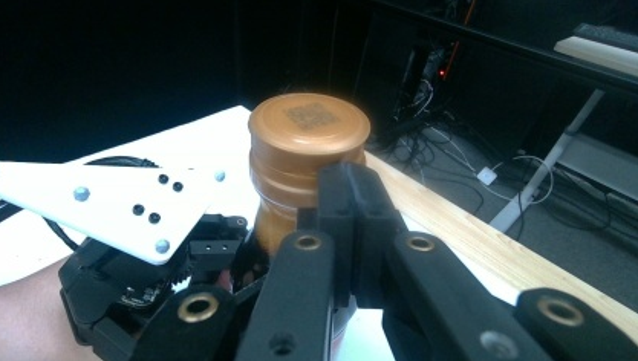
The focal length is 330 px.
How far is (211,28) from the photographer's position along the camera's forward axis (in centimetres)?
107.6

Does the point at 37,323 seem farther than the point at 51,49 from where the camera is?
No

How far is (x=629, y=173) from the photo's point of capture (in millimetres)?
1275

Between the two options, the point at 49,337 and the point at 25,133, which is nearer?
the point at 49,337

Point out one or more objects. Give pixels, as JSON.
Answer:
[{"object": "cap", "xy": [311, 138]}]

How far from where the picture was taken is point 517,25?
1508mm

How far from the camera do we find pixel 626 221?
1.58 meters

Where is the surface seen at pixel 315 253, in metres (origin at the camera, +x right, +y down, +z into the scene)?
(-0.001, 0.015, 0.067)

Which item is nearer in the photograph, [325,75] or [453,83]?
[325,75]

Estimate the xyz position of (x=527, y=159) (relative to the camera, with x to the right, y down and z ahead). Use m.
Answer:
(0.987, -0.098, 1.568)

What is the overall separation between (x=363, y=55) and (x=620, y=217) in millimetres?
1468

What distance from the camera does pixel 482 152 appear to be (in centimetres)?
177.8

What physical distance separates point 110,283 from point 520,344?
146 mm

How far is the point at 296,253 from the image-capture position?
0.07m

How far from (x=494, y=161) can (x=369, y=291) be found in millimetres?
1834

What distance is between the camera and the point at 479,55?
169.5 centimetres

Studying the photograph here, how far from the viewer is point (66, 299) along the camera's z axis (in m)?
0.13

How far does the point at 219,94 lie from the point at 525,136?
1366 mm
